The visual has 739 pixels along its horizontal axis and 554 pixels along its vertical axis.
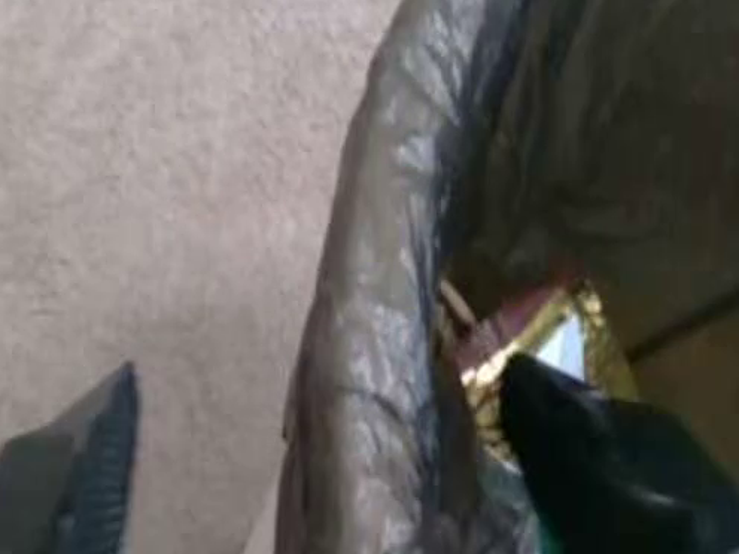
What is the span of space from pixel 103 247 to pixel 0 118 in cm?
8.0

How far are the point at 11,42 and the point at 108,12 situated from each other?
2.28 inches

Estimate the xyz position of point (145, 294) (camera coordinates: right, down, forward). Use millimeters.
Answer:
(-122, 6, 387)

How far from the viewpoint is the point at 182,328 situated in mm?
388

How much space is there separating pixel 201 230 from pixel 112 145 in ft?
0.205

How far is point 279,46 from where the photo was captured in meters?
0.461

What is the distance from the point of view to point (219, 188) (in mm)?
419

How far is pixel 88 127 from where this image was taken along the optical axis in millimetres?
403

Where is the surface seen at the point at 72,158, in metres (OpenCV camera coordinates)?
(-0.165, -0.050, 0.394)

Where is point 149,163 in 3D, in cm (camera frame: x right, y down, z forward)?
(-12.5, -4.9, 40.9)

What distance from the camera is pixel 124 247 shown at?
390 millimetres

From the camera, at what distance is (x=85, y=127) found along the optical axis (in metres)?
0.403

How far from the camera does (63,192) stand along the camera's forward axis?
0.387m

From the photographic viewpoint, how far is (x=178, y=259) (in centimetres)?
39.8

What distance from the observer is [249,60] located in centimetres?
45.1
